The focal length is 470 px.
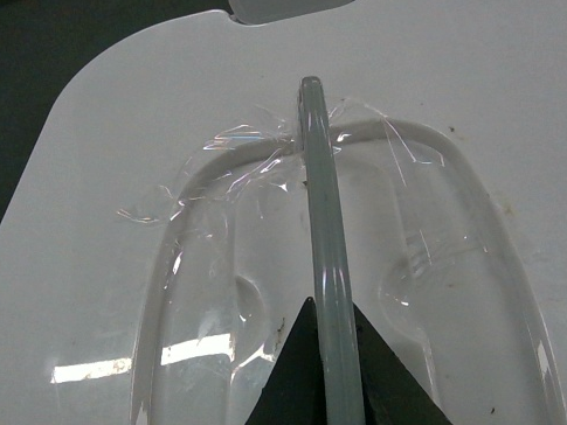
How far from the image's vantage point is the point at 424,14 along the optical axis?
0.596 feet

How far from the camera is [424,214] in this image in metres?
0.131

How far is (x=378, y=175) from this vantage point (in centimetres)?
14.2

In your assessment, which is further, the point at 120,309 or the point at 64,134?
the point at 64,134

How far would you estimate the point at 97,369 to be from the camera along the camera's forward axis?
4.86 inches

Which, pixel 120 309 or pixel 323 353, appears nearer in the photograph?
pixel 323 353

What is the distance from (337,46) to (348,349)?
14.0 centimetres

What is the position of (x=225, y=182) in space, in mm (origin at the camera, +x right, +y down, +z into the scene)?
(-19, -10, 155)

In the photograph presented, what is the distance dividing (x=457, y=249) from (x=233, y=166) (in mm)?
76

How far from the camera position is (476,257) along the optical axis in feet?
0.397

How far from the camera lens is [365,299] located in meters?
0.123

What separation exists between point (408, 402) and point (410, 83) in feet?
0.397

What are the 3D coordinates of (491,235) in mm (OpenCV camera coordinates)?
(54, 6, 123)

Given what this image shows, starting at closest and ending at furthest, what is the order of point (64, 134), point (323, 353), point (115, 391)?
point (323, 353) → point (115, 391) → point (64, 134)

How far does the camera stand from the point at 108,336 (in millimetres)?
129

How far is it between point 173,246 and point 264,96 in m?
0.069

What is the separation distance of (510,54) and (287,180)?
0.089 m

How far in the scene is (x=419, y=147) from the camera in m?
0.144

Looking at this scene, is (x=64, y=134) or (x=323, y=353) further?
(x=64, y=134)

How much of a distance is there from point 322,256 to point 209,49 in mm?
146

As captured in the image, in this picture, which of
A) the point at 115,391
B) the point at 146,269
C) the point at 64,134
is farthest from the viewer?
the point at 64,134

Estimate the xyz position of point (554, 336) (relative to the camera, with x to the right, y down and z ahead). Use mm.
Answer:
(60, 27, 103)

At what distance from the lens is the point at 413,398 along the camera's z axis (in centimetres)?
6.6
